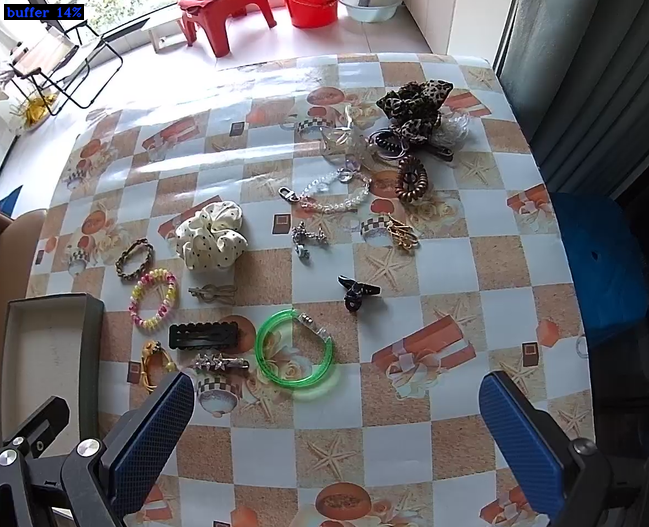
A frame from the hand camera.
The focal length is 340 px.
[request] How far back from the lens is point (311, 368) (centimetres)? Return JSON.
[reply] {"estimate_cm": 32.6}
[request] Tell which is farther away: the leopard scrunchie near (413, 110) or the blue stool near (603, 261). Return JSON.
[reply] {"estimate": "blue stool"}
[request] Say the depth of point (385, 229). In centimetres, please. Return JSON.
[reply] {"estimate_cm": 37.5}
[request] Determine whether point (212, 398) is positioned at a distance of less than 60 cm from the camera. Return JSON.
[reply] {"estimate": true}
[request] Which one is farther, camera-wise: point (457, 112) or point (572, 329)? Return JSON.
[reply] {"estimate": "point (457, 112)"}
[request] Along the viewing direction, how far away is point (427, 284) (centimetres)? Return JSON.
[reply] {"estimate_cm": 34.6}
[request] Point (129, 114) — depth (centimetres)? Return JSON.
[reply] {"estimate_cm": 50.7}
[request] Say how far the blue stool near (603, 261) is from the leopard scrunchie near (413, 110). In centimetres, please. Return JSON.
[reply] {"estimate_cm": 43.9}
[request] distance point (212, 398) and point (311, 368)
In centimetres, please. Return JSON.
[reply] {"estimate_cm": 11.1}
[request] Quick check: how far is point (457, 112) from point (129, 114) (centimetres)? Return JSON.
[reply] {"estimate_cm": 55.8}
